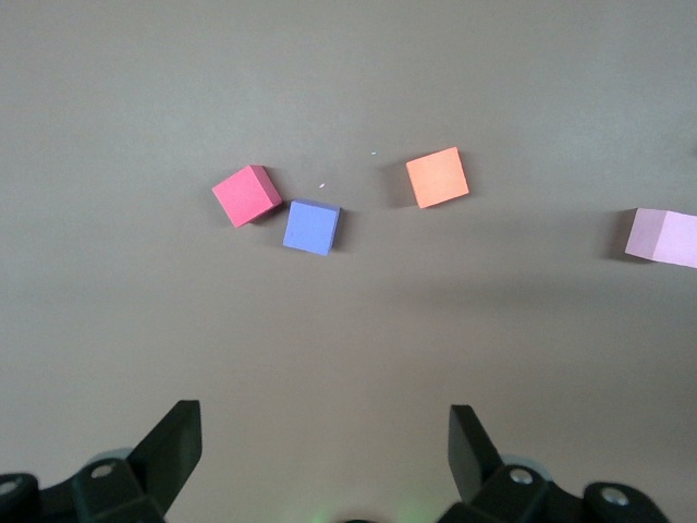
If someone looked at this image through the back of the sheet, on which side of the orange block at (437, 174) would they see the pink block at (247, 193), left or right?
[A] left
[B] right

B

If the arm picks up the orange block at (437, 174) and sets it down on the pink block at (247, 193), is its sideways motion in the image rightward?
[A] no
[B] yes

A

